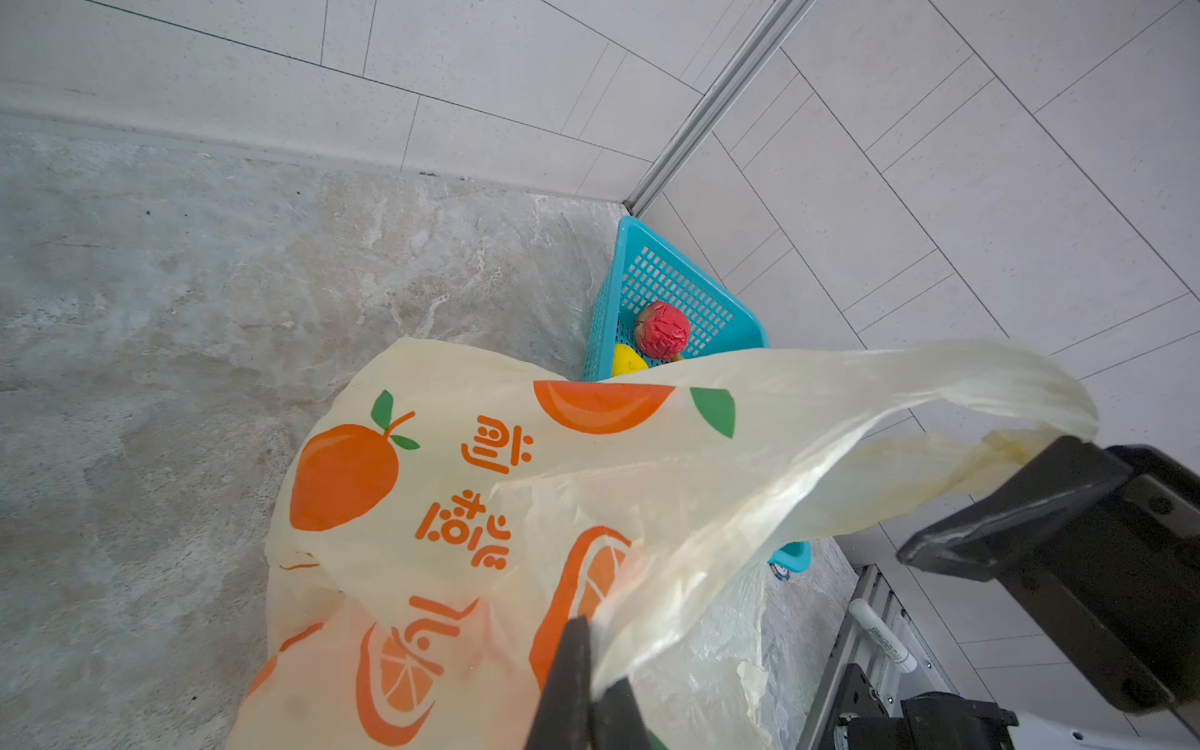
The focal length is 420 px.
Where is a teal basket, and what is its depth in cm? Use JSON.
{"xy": [652, 274], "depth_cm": 58.5}
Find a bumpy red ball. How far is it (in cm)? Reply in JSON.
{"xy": [660, 329], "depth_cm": 58.1}
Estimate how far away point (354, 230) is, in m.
0.407
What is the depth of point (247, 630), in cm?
23.7
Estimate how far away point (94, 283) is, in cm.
27.2
